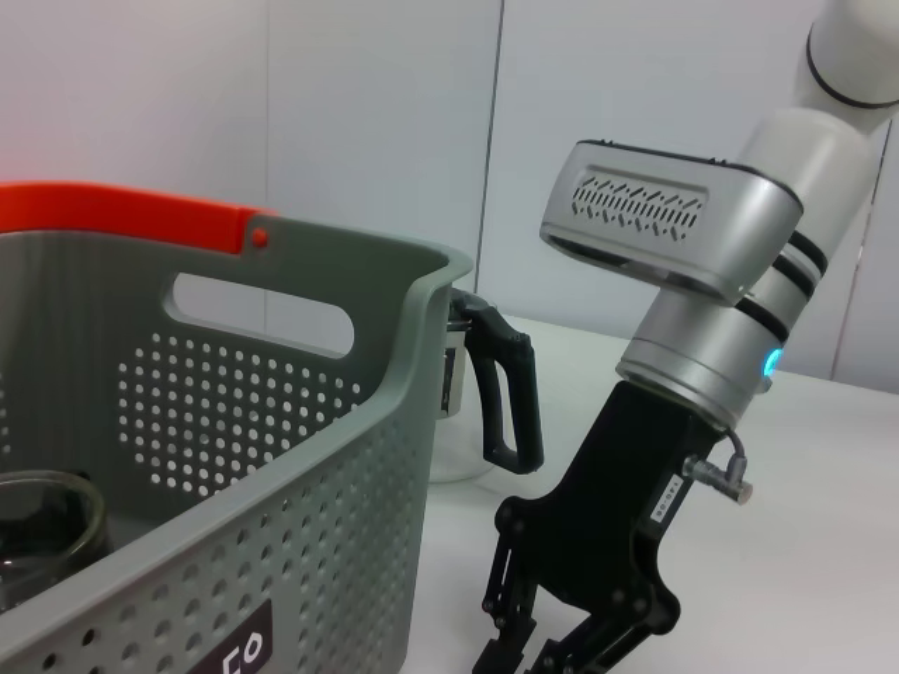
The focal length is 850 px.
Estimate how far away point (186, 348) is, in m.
0.444
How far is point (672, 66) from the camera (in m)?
0.837
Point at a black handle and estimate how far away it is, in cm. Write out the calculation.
Position in the image: (495, 343)
Edge pixels: (488, 305), (522, 473)
Size in pixels = √((522 - 488)² + (473 - 305)²) = 171 px
Real size ≈ 11.0 cm
Distance from the camera = focal length · real size / size in pixels = 850 · 11.0 / 171 = 54.7 cm
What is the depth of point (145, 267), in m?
0.439
